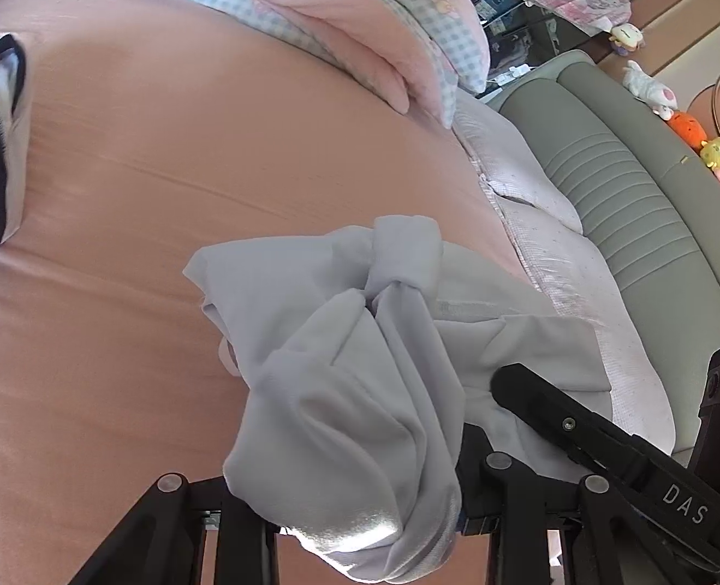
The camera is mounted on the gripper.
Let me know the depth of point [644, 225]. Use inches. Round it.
Estimated at 26 in.
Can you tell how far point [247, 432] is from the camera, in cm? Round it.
Point [247, 432] sits about 7 cm away.
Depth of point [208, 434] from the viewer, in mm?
Around 162 mm.
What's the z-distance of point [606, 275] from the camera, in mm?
I'd estimate 692 mm.
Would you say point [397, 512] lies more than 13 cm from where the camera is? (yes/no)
No
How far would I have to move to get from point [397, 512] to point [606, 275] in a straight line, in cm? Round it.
Approximately 89 cm.
